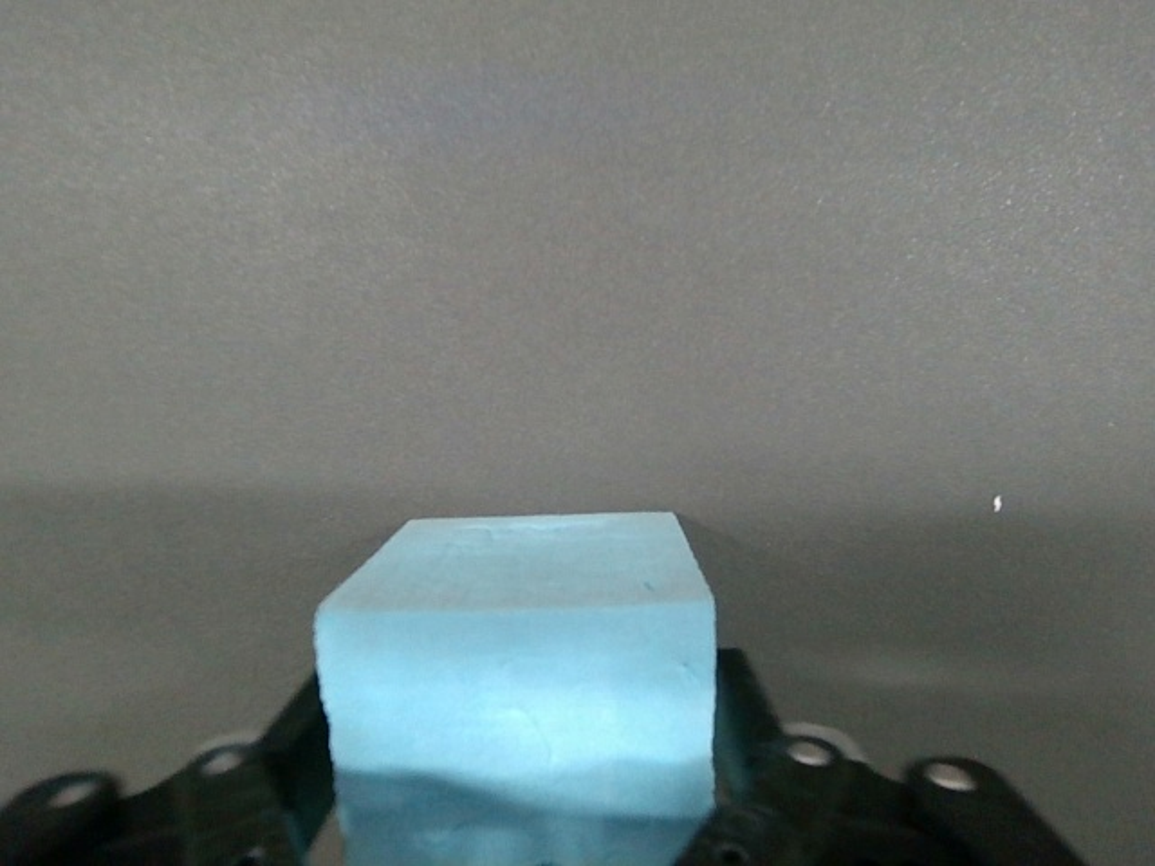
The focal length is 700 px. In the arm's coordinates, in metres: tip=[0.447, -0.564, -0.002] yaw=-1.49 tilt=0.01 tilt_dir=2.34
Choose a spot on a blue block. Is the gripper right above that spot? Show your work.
Blue block: at (515, 677)
Where the gripper would land: (539, 705)
Error right in the image ≈ 0.000 m
Error up in the image ≈ 0.028 m
Image right, in the arm's axes = (cos(yaw), sin(yaw)) = (cos(-1.49), sin(-1.49)) = (0.081, -0.997)
Image up, in the arm's axes = (-sin(yaw), cos(yaw)) = (0.997, 0.081)
Move = error right × image right + error up × image up = 0.000 × (0.081, -0.997) + 0.028 × (0.997, 0.081) = (0.028, 0.002) m
Goal = tip + move = (0.447, -0.564) + (0.028, 0.002) = (0.475, -0.562) m
Distance to move = √(0.028² + 0.002²) = 0.028 m
Lined up (within 0.02 m)? 0.028 ≥ 0.02, so no
